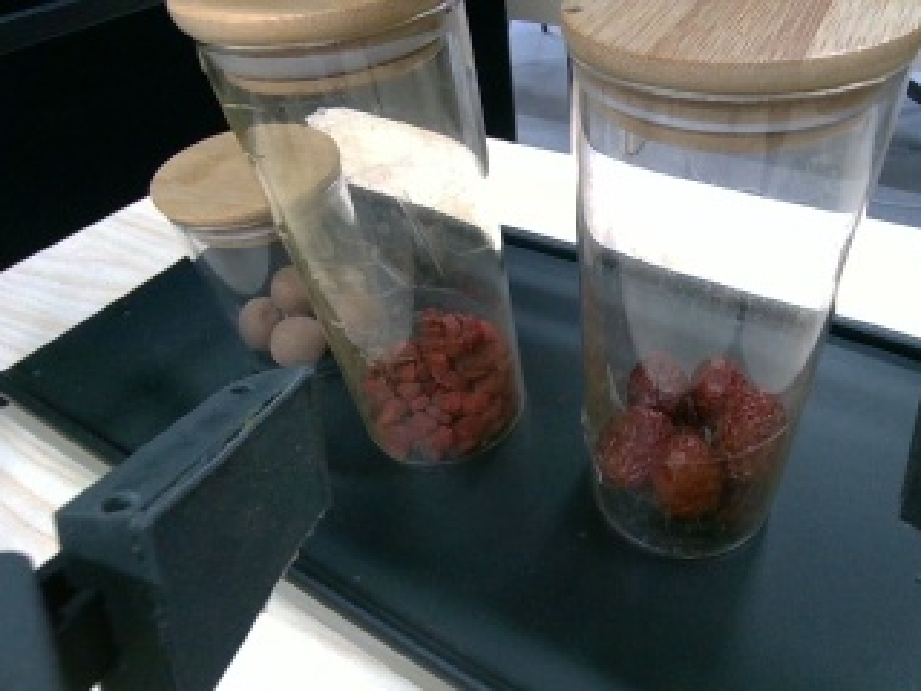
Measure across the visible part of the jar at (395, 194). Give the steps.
Real span: about 6.2 cm
Edges: (287, 245), (484, 152)
Span in the image = sqrt((484 - 287)^2 + (245 - 152)^2) = 218 px
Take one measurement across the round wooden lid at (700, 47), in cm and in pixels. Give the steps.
Real span: about 5.8 cm
Edges: (568, 47), (919, 47)
Span in the image = 919 - 568 = 351 px
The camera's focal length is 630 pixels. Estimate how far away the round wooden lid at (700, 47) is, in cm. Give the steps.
Distance from the camera = focal length * real span / span in the image = 630 * 5.8 / 351 = 10.4 cm
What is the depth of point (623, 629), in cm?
18.9
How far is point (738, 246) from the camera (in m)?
0.121
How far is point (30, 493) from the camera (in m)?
0.248
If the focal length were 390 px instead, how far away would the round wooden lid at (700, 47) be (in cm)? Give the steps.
Distance from the camera = focal length * real span / span in the image = 390 * 5.8 / 351 = 6.4 cm
